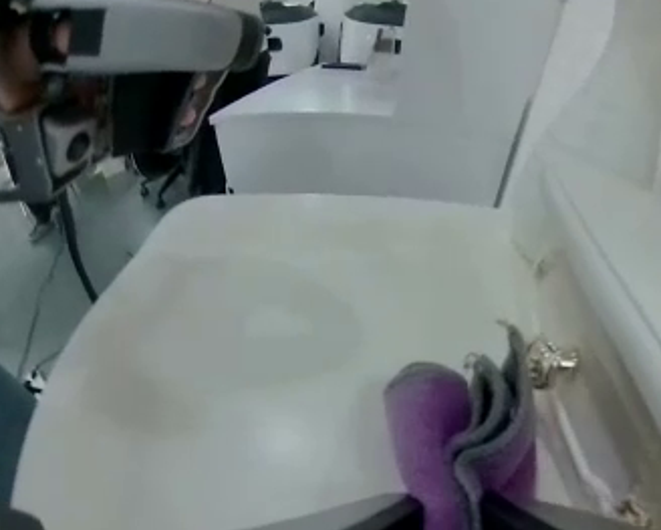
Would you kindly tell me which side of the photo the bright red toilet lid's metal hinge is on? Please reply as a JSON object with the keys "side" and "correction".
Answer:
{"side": "right", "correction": "The lid or seat is white, not bright red."}
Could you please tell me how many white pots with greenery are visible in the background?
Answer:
Two pots
Straight-line distance, point [619, 420] to the cloth at [454, 428]? Tell me briefly.
Answer:
That's roughly 6.0 cm.
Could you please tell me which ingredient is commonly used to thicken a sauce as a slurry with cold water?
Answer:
Cornstarch
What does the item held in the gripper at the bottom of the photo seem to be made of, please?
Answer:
Soft fabric
